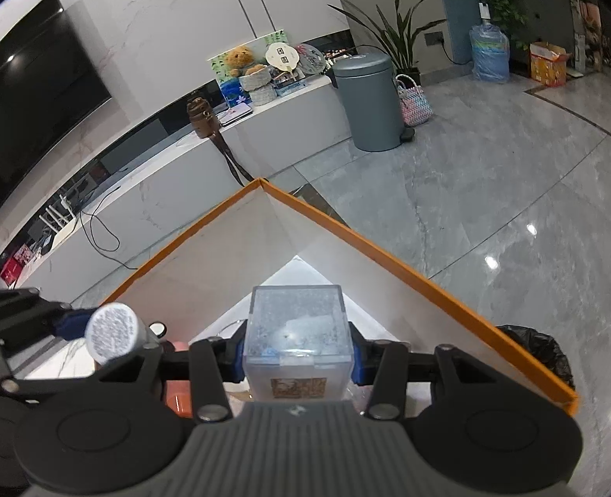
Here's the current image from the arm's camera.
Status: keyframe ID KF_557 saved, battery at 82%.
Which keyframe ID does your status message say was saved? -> KF_557
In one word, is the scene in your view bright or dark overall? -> Bright
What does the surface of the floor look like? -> It is shiny grey with faint marble-like veins and thin lines between the tiles.
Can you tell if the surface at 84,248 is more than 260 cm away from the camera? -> no
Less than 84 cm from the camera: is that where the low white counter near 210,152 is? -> no
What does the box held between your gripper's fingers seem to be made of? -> Clear, slightly cloudy plastic
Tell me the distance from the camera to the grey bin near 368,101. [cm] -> I'd estimate 102 cm.
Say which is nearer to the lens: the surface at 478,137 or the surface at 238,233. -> That's the surface at 238,233.
